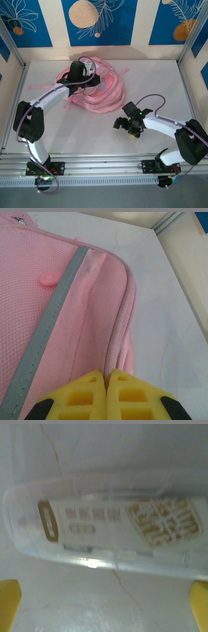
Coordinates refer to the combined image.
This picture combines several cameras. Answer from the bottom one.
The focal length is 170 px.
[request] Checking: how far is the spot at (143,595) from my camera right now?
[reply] Roughly 10.5 centimeters.
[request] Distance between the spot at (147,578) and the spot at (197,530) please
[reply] Roughly 4.7 centimeters.
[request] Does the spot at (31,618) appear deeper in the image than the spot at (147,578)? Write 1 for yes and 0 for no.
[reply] 1
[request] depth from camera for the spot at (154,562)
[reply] Roughly 8.2 centimeters.
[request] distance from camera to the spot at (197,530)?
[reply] Roughly 6.2 centimeters.
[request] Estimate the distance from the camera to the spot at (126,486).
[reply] Roughly 7.8 centimeters.
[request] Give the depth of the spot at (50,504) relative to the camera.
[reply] Roughly 7.8 centimeters.
